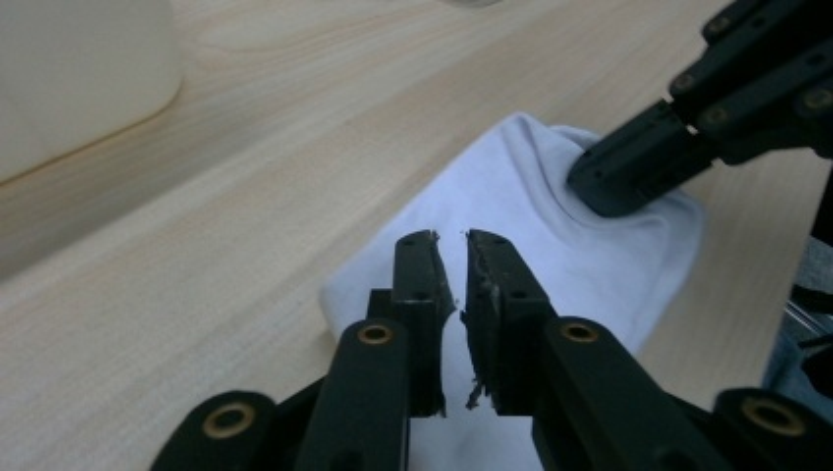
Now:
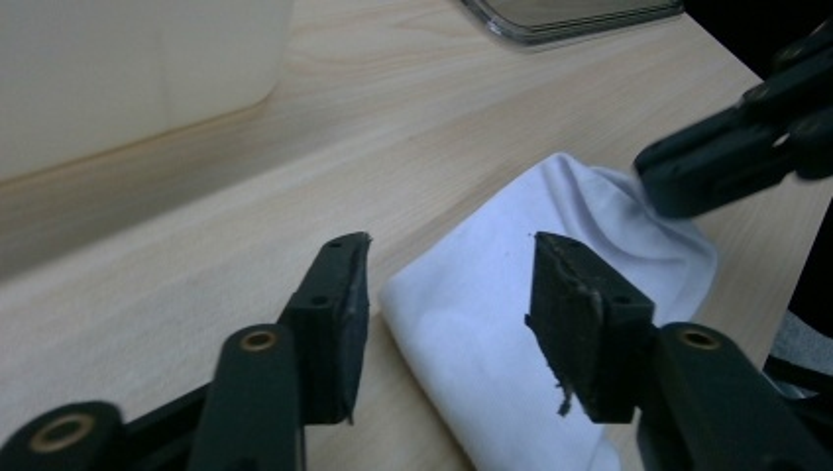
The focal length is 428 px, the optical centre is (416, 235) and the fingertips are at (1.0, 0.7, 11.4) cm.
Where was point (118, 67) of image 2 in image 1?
out of view
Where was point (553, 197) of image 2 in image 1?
[515, 164]
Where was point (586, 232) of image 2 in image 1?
[553, 202]
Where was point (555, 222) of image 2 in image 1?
[519, 192]
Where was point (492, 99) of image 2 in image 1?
[440, 64]
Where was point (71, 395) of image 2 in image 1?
out of view
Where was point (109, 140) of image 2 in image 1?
out of view
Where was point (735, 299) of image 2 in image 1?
[743, 247]
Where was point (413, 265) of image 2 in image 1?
[350, 263]
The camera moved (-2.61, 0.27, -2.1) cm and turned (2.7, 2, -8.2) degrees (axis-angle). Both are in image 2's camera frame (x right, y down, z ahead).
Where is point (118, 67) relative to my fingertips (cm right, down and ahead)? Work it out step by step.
Same point in image 1: out of view, so can't triangulate
Estimated depth ≈ 11.7 cm
Right of the camera = (x - centre x) × depth / focal length = (118 - 416) × 11.7 / 428 = -8.1 cm
Down from the camera = (y - centre y) × depth / focal length = (67 - 235) × 11.7 / 428 = -4.6 cm
Offset = (right, down, depth) - fingertips = (-8.1, -4.6, 11.7) - (1.0, 0.7, 11.4) = (-9.1, -5.3, 0.3) cm
Between the fingers? no
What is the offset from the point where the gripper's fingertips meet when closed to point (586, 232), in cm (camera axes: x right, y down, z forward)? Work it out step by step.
Same point in image 1: (553, 202)
Lens distortion: small
Without the rotation = (553, 202) rotated by (-2.7, -2, 8.2) degrees = (538, 241)
Parallax in x = 538 - 586 = -48 px
Pixels from centre = 538 - 416 = 122 px
Depth = (focal length × move right - pixels from centre × move ahead) / parallax = (428 × (-2.61) - 122 × (-2.1)) / (-48) = (-1117.08 - (-256.2)) / (-48) = -860.88 / (-48) = 17.9 cm
Right of the camera = (x - centre x) × depth / focal length = (586 - 416) × 17.9 / 428 = 7.1 cm
Down from the camera = (y - centre y) × depth / focal length = (232 - 235) × 17.9 / 428 = -0.1 cm
Offset = (right, down, depth) - fingertips = (7.1, -0.1, 17.9) - (1.0, 0.7, 11.4) = (6.1, -0.8, 6.5) cm
Between the fingers? no
